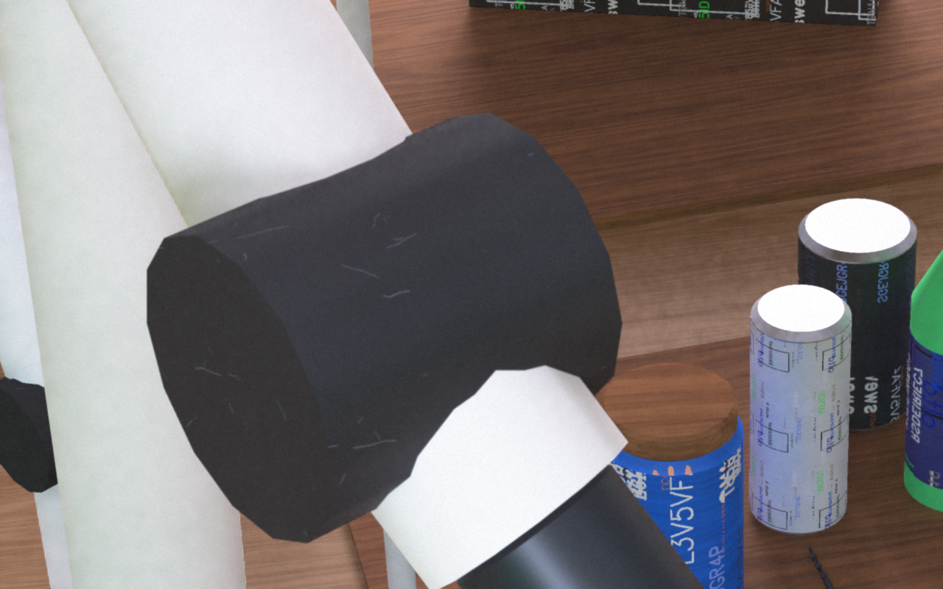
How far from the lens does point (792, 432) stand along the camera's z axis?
1.43 m

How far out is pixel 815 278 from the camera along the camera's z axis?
1504 mm

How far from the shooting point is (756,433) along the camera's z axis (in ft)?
4.76

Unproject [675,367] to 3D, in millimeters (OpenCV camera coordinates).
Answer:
(104, 37, 1376)

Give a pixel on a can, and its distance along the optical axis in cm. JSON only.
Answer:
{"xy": [799, 408], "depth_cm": 142.3}

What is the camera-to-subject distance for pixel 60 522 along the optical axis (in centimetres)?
135.0

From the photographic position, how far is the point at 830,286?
1499mm

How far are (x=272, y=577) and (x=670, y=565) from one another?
2.410 feet

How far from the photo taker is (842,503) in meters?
1.47

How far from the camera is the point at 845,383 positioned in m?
1.43

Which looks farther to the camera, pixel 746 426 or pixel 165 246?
pixel 746 426

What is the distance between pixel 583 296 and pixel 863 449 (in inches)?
31.61

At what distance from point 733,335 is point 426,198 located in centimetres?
92.2

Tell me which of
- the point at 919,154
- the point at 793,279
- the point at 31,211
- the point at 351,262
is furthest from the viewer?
the point at 793,279

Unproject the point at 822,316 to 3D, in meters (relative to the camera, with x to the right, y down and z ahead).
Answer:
(0.184, 0.012, 1.411)

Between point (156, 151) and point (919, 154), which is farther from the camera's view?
point (919, 154)

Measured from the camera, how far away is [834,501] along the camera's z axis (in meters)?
1.46

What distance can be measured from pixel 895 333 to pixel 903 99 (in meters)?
0.26
